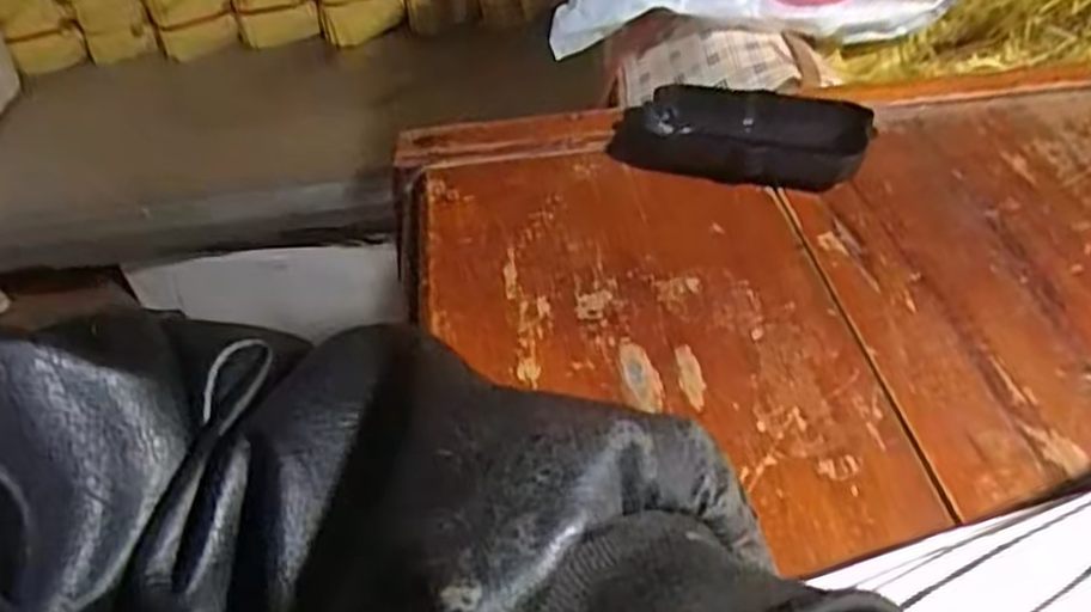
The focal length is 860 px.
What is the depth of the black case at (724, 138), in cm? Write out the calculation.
Edge pixels: (617, 126), (866, 151)
True span ≈ 12.8 cm
Apparent span = sqrt((866 - 617)^2 + (151 - 126)^2) = 250 px
Distance = focal length * true span / apparent span = 860 * 12.8 / 250 = 44.0 cm
